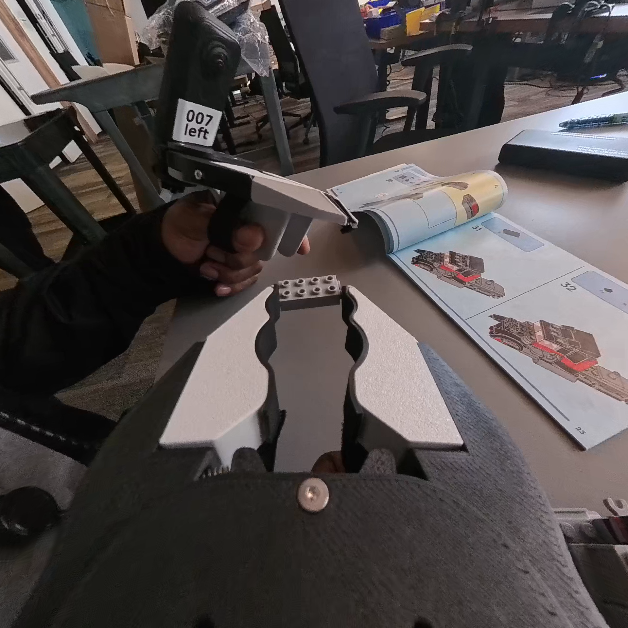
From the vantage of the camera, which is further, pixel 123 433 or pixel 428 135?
pixel 428 135

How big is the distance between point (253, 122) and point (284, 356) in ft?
15.809

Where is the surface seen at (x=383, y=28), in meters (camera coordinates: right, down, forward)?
(0.494, -2.035, 1.881)

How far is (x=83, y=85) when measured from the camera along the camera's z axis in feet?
3.905

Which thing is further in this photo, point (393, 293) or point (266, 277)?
point (266, 277)

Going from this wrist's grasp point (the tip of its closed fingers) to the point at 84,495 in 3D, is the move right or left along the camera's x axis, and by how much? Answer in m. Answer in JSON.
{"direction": "left", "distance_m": 0.045}

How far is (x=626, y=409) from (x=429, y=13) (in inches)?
101.81

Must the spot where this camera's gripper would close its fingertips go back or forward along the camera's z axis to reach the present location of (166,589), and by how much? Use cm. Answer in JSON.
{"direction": "back", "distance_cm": 11.4}

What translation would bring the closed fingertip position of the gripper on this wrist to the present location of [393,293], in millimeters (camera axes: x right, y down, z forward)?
(73, -3, 81)

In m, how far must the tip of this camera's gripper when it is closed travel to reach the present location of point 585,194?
0.327

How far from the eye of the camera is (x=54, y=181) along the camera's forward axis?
44.58 inches

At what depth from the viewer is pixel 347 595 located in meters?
0.040

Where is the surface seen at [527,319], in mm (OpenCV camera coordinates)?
(157, 4, 194)

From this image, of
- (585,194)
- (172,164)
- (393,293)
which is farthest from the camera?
(585,194)

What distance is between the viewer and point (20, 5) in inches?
154.80

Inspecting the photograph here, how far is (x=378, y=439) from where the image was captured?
0.225 ft

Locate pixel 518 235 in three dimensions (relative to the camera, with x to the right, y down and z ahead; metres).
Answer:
(0.195, -0.075, 0.251)

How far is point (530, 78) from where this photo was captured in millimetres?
3147

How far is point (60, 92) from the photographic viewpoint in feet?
3.911

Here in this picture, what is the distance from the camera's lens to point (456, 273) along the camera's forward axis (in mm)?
234

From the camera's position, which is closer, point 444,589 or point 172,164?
point 444,589

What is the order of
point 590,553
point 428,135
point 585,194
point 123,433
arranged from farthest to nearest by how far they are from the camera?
point 428,135 > point 585,194 > point 590,553 > point 123,433

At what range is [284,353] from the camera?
0.214 m

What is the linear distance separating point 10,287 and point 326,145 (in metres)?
2.632

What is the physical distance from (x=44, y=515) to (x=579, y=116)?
0.725 metres

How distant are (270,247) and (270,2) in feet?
21.732

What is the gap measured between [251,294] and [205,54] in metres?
0.183
